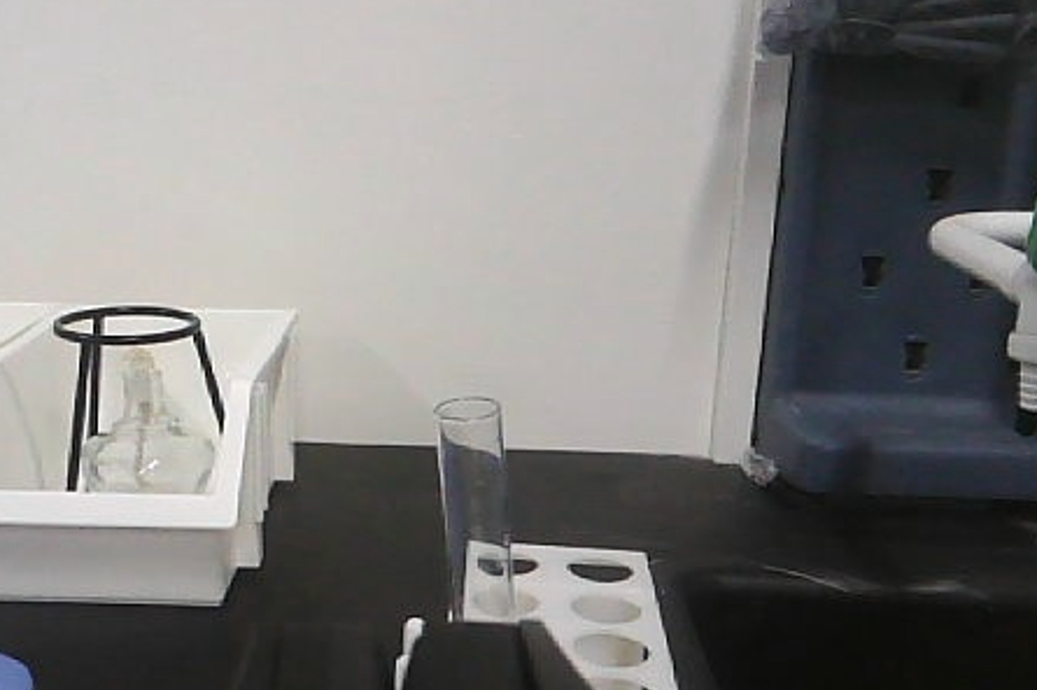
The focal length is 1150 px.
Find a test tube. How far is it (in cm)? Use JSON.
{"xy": [471, 434], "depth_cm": 31.1}
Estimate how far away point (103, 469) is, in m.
0.628
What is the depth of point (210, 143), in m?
0.792
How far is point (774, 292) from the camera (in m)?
0.771
